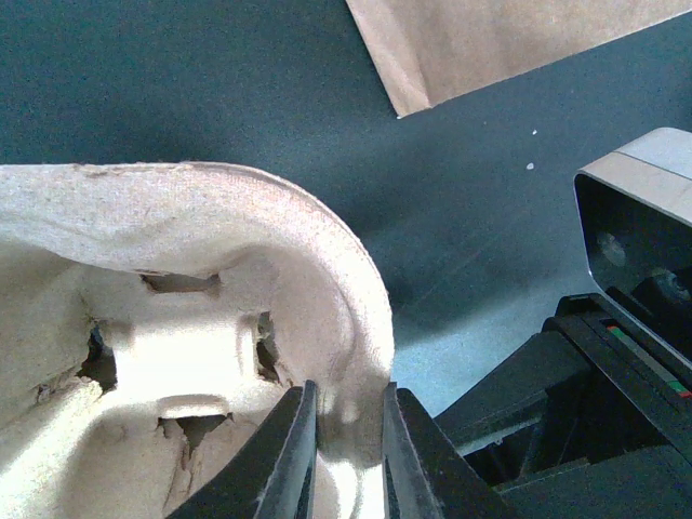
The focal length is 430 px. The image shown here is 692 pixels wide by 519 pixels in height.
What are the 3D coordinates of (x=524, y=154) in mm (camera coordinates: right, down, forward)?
(92, -57, 220)

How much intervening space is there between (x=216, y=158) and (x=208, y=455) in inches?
4.30

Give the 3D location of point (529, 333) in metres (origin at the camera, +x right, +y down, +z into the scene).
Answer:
(0.105, 0.041, 0.244)

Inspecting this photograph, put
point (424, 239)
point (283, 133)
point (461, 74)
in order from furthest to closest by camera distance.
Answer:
1. point (424, 239)
2. point (283, 133)
3. point (461, 74)

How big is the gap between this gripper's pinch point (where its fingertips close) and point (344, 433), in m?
0.005

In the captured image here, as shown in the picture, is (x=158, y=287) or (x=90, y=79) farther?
(x=90, y=79)

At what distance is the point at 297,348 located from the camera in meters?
0.111

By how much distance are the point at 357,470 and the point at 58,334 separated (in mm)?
82

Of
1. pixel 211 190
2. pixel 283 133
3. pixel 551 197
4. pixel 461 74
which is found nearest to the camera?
pixel 211 190

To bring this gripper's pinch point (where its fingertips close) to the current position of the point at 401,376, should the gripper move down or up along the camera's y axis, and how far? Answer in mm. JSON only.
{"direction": "down", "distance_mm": 25}

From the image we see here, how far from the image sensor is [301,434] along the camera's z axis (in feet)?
0.251

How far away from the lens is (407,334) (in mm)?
215

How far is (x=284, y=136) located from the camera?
177mm

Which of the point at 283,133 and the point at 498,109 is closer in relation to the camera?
the point at 283,133

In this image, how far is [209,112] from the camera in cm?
16.6

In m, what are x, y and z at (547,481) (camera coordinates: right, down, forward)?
(0.048, 0.053, 0.102)

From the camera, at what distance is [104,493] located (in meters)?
0.109

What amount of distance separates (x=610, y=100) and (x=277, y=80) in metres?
0.186

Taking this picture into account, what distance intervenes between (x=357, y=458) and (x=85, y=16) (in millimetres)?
168

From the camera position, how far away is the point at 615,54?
229 mm

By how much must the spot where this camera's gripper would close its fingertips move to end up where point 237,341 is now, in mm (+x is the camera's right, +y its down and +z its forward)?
(-31, -11, 24)

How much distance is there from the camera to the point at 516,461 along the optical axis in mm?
141

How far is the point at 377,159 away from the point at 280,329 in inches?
4.15

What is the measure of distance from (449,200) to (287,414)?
0.517 feet

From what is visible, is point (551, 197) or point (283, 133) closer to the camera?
point (283, 133)

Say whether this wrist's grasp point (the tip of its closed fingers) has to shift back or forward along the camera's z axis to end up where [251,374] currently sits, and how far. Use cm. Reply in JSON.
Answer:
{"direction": "forward", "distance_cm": 2.7}

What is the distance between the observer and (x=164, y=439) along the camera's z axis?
0.122m
